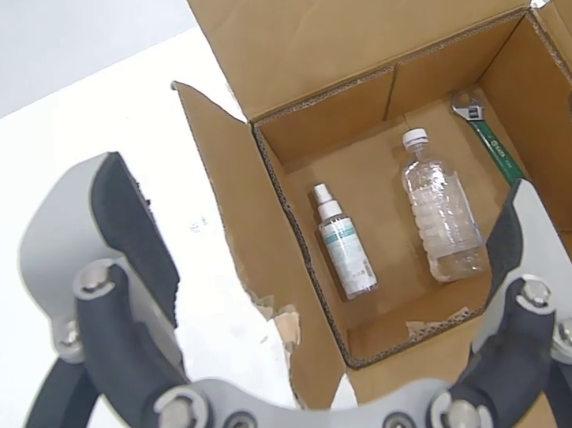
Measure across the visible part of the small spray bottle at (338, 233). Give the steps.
True span: about 14.0 cm
Edge pixels: (318, 184), (363, 293)
Apparent span = sqrt((363 - 318)^2 + (293 - 184)^2) = 118 px
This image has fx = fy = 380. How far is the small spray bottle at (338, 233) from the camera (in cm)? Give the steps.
Depth = focal length * true span / apparent span = 380 * 14.0 / 118 = 45.1 cm
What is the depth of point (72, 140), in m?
0.535
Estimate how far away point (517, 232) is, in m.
0.104
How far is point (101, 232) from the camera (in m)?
0.087
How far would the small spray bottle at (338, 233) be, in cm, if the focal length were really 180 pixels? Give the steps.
Depth = focal length * true span / apparent span = 180 * 14.0 / 118 = 21.4 cm
